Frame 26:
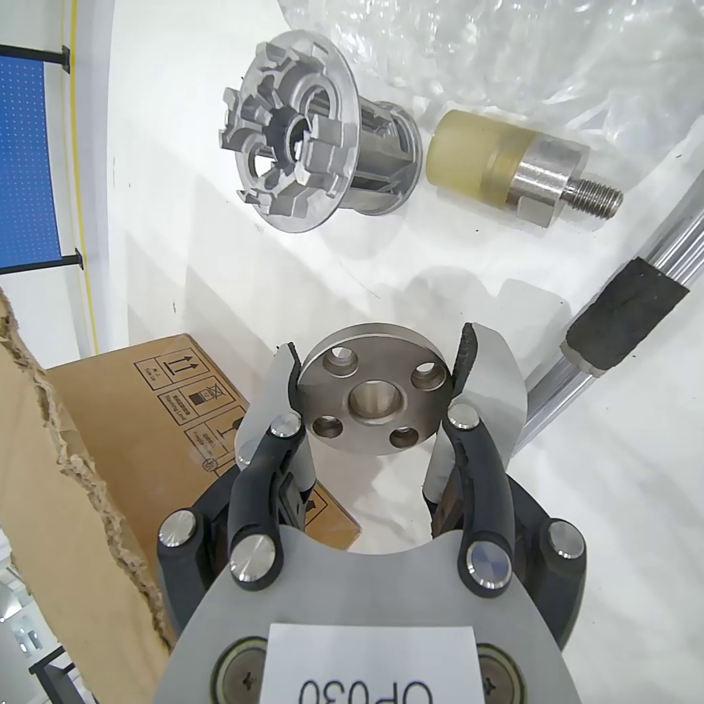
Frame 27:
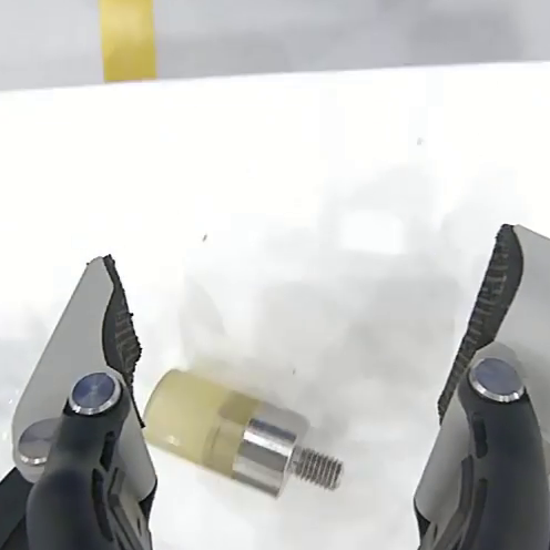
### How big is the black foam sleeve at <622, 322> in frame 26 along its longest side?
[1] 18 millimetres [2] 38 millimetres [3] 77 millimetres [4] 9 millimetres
[2] 38 millimetres

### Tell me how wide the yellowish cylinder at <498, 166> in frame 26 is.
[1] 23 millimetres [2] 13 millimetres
[1] 23 millimetres

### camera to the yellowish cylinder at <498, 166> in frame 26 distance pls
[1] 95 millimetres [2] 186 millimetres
[1] 95 millimetres

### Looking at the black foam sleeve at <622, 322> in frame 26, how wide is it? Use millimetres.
19 millimetres

